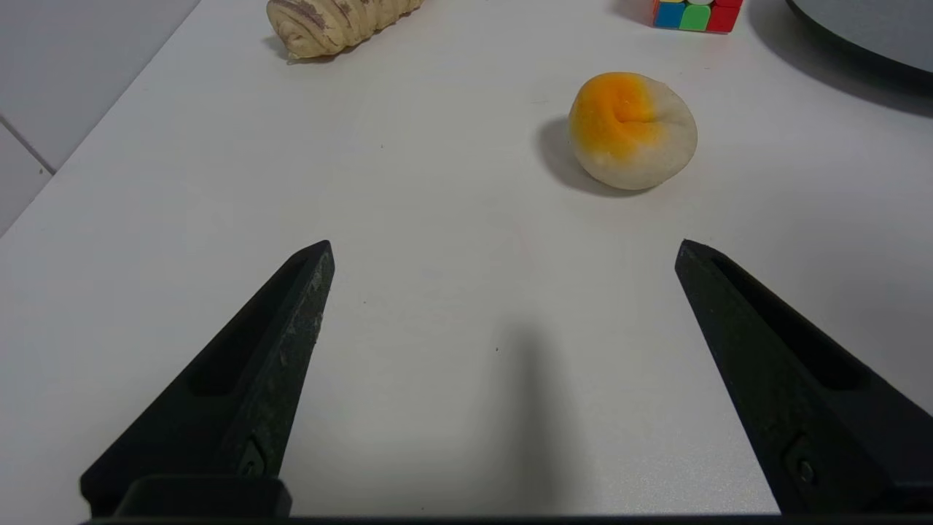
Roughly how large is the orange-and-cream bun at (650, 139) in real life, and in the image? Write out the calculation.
Actual size ~ 6.3 cm
Edges: (571, 109), (693, 156)
Apparent size = sqrt((693 - 571)**2 + (156 - 109)**2) = 131 px
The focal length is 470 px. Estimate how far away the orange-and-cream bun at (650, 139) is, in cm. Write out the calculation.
Depth = focal length * actual size / apparent size = 470 * 6.3 / 131 = 22.6 cm
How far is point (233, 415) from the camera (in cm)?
6.9
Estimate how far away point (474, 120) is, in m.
0.28
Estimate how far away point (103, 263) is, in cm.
22.5
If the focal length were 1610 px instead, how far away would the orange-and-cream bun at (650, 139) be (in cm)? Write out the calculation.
Depth = focal length * actual size / apparent size = 1610 * 6.3 / 131 = 77.4 cm
